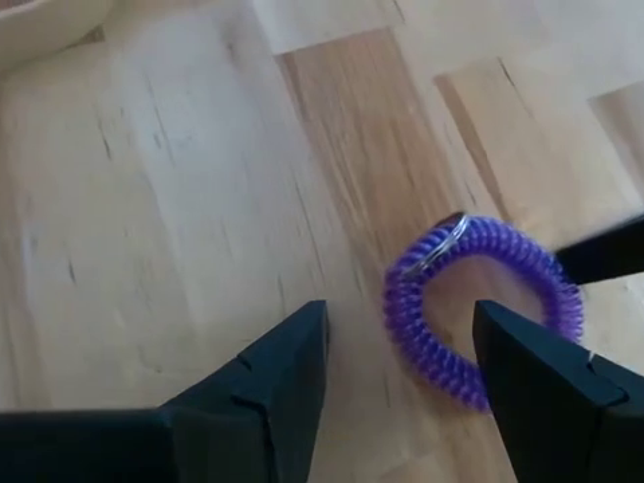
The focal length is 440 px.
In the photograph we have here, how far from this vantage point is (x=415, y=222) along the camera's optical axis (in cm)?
11.8

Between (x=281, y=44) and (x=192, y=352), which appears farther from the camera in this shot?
(x=281, y=44)

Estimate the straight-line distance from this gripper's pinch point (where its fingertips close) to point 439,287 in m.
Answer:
0.012

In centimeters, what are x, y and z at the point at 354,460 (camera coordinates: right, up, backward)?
(0.8, -5.2, -10.3)

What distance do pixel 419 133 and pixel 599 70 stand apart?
6.7 cm

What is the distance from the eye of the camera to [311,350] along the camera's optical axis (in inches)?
3.32

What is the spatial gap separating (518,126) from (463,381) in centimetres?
7.8

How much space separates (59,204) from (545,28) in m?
0.154

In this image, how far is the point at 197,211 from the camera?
0.386ft

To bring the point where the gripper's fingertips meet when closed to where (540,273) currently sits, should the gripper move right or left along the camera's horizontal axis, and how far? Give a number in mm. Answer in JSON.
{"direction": "right", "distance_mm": 35}

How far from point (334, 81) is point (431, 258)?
6.1cm

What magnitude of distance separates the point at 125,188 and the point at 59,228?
0.018 meters

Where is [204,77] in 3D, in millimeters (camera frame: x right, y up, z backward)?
(-33, 47, -128)

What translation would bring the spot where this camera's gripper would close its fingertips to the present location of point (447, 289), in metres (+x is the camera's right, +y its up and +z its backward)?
(0.011, 0.006, -0.005)

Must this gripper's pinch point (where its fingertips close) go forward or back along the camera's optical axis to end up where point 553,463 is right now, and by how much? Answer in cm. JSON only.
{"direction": "back", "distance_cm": 4.0}

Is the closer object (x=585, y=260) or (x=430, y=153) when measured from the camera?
(x=585, y=260)

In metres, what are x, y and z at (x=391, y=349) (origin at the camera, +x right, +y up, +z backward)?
(0.018, -0.027, -0.109)

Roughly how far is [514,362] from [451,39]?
0.338ft

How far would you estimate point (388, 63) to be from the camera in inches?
5.15

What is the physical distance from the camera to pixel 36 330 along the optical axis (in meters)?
0.109

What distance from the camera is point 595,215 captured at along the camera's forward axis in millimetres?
120

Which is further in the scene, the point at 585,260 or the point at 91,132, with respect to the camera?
the point at 91,132

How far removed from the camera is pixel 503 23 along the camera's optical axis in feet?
0.447

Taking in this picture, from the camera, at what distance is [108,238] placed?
0.115 meters

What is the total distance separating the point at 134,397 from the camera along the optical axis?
106mm
